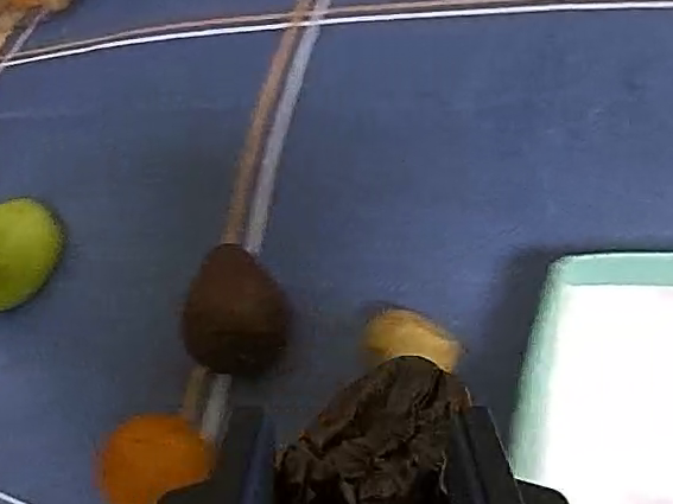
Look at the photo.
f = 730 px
Query: Asked to hand over the right-hand one of the two as seen in the picture, which would you give, the green fruit at <2, 257> or the dark fruit at <234, 323>?
Result: the dark fruit
Query: Which should a helper touch first if told to work through the objects from left to right in this photo, the dark fruit at <234, 323> or the green fruit at <2, 257>?
Result: the green fruit
